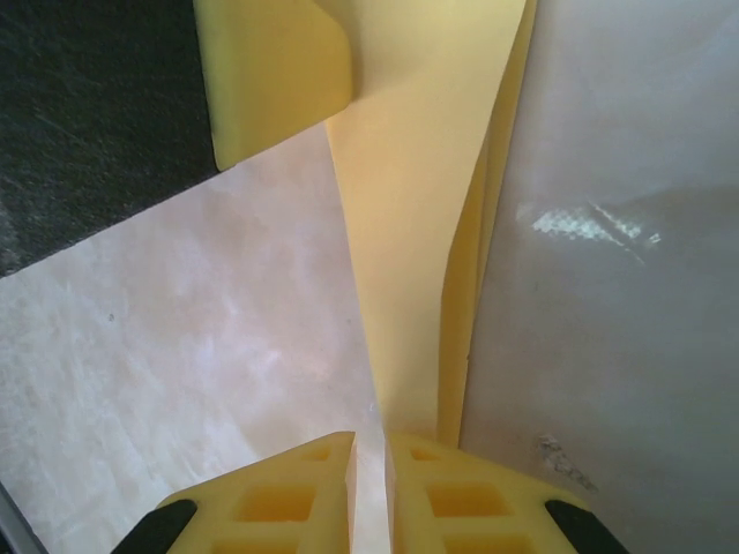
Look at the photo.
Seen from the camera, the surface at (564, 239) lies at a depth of 8 centimetres.
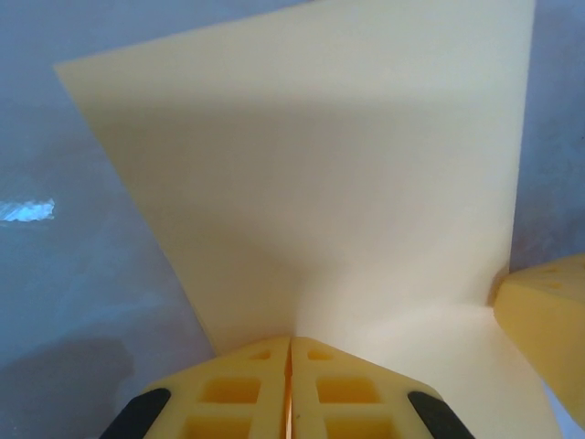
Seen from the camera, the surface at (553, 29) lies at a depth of 11 centimetres.
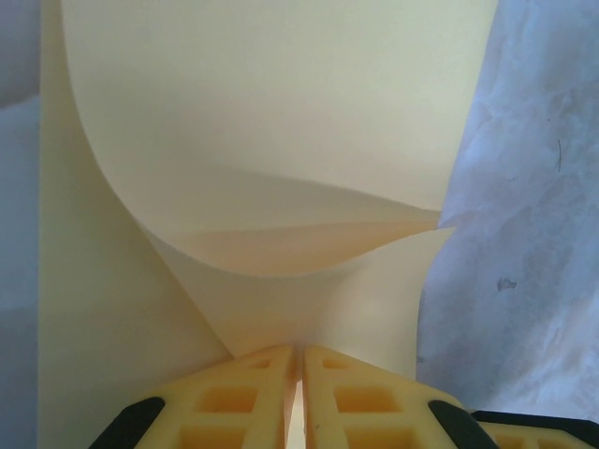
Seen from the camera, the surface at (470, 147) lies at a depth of 11 centimetres.
